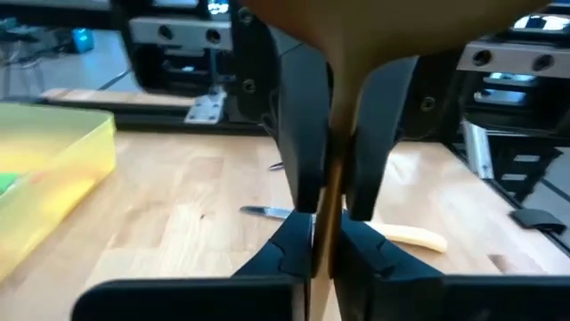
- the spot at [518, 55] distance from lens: 4.2 in
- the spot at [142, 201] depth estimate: 11.9 in
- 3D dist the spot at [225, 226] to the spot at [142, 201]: 3.8 in
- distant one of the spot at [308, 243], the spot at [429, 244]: the spot at [429, 244]
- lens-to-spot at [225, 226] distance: 11.2 in
